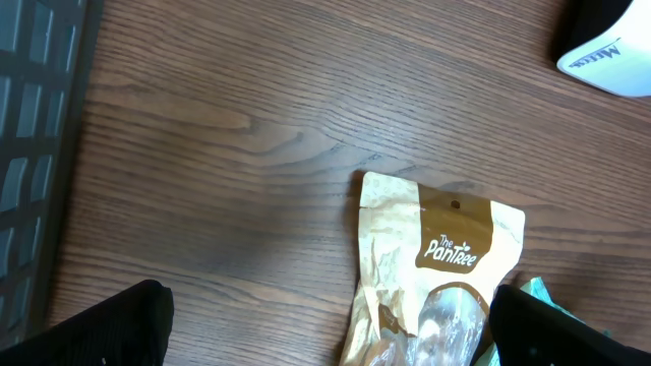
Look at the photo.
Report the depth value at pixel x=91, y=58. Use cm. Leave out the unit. 22.3
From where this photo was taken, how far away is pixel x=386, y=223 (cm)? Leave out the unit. 22.9
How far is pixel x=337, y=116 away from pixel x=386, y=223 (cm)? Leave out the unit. 8.8
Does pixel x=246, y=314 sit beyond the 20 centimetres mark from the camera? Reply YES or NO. YES.
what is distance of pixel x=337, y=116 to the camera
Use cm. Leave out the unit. 25.2
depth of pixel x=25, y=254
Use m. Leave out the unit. 0.182
